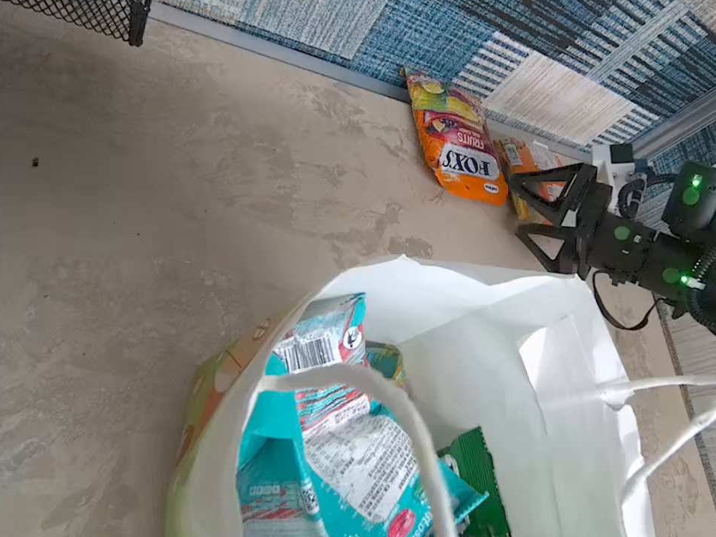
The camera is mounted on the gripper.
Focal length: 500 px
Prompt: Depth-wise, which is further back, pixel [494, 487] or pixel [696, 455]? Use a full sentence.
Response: When pixel [494, 487] and pixel [696, 455] are compared by camera distance, the farther is pixel [696, 455].

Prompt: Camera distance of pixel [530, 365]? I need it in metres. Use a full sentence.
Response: As far as I can tell, pixel [530, 365] is 0.276 m from the camera.

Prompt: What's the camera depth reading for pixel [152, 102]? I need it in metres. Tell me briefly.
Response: Pixel [152, 102] has a depth from the camera of 0.470 m.

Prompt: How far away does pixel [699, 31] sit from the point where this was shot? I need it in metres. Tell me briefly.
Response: Pixel [699, 31] lies at roughly 0.618 m from the camera.

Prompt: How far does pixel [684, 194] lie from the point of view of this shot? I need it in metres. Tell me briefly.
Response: The distance between the lens and pixel [684, 194] is 0.424 m.

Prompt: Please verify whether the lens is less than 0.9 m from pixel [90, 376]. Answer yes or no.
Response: yes

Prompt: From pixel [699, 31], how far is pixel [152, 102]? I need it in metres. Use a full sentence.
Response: A string stretched from pixel [699, 31] to pixel [152, 102] would measure 0.674 m.

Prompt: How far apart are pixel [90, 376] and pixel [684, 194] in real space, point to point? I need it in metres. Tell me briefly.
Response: The 3D distance between pixel [90, 376] and pixel [684, 194] comes to 0.500 m.

